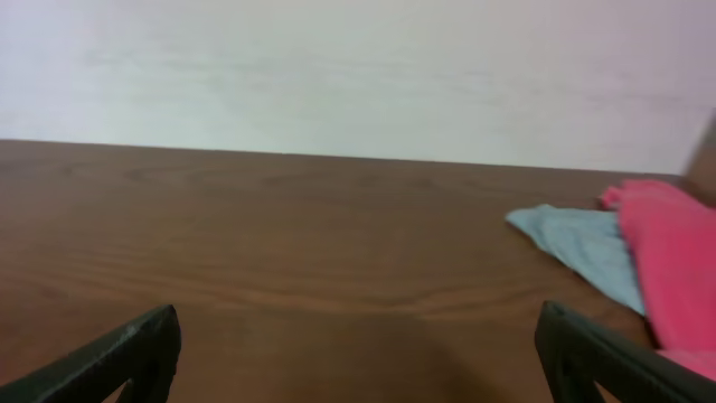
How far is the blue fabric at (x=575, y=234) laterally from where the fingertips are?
Right: 10.4 inches
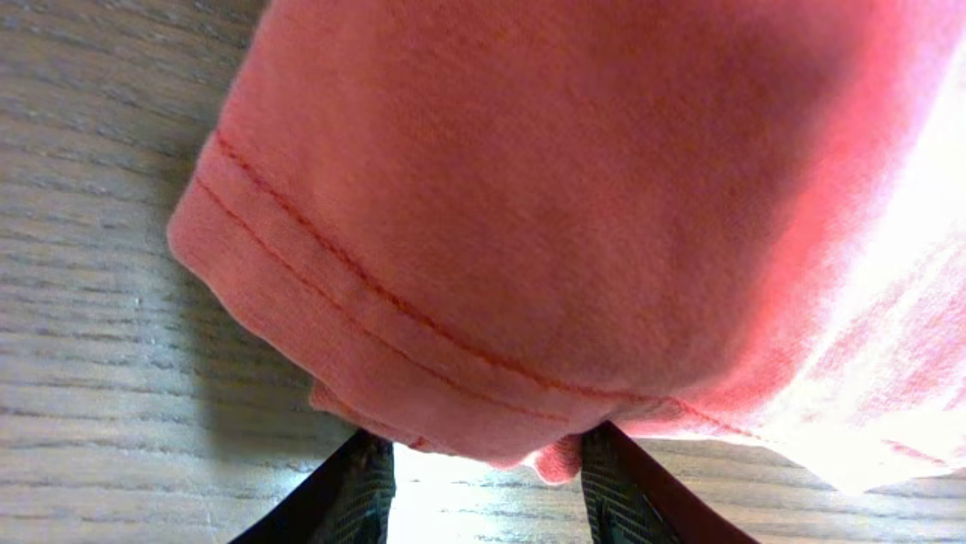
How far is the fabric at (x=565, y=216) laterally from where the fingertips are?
Right: 0.5 inches
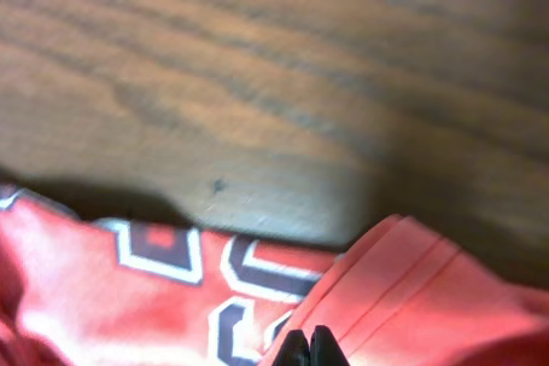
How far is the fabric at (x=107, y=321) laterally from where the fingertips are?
Left: 2.7 inches
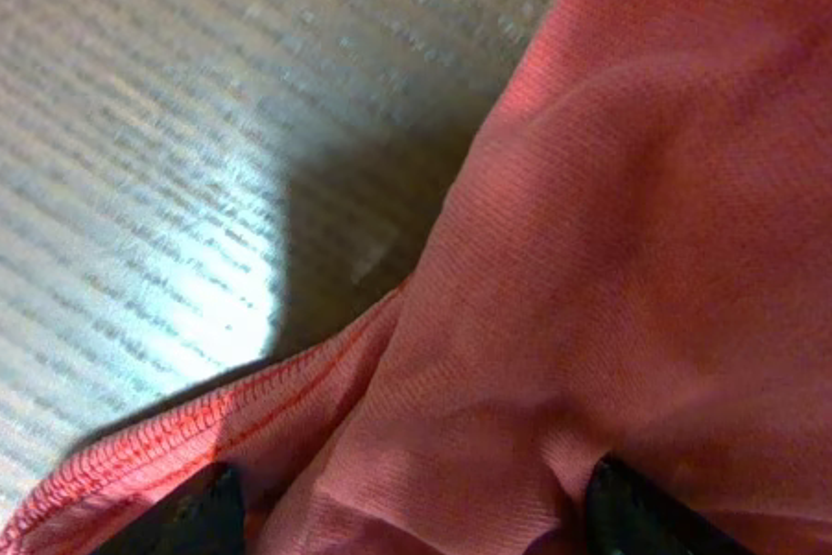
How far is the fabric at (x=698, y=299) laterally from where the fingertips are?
Right: 1.6 inches
